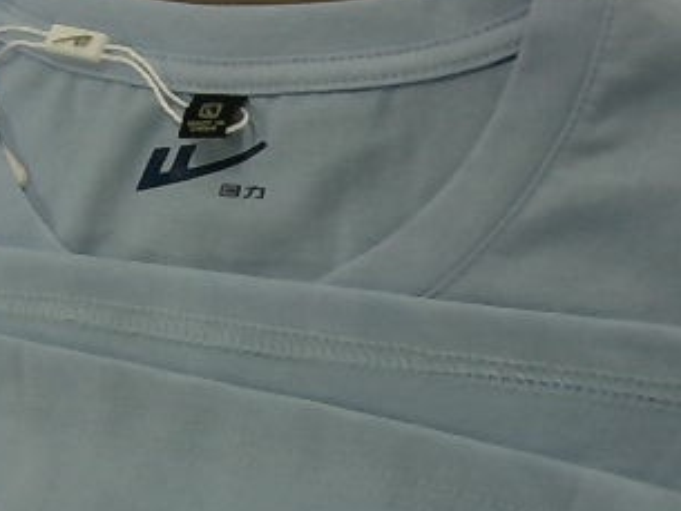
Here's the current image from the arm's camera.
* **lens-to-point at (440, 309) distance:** 10 in
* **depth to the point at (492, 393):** 10 in
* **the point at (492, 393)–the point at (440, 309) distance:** 1 in
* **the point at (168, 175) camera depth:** 11 in
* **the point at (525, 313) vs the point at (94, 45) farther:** the point at (94, 45)
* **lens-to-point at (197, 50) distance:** 11 in
